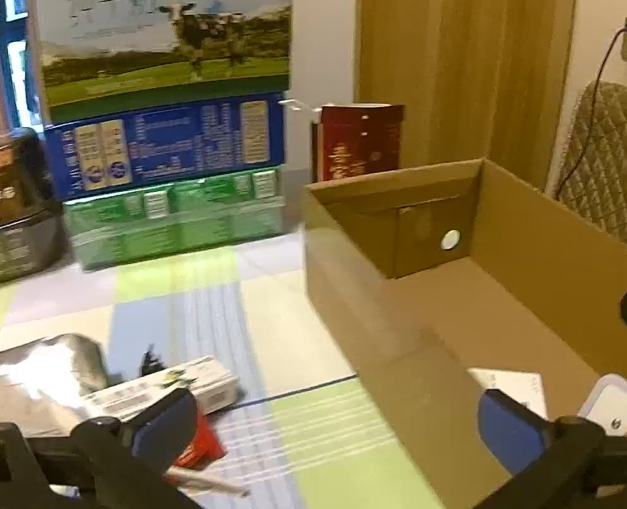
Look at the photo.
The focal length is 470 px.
Which is the more distant of the surface at x=422, y=368 and the surface at x=608, y=351?
surface at x=608, y=351

At what distance from the camera does the surface at x=331, y=150 appear, in cm? No need to be exact. Digits only.
55

What's the range from the camera to the surface at x=518, y=88, in cm? No need to be exact. Digits only.
85

please estimate depth for the surface at x=167, y=359
Answer in cm. No need to be exact. Digits only.
42

Where along the depth axis is the surface at x=1, y=68, counting from the camera, in cm? No need to be exact. Digits only.
112

What's the camera depth reading for the surface at x=126, y=222, in cm? No need to be exact. Digits only.
53

Can you estimate how far the surface at x=167, y=359 is from the surface at x=422, y=368, in cm? No need to be exact. Digits only.
25

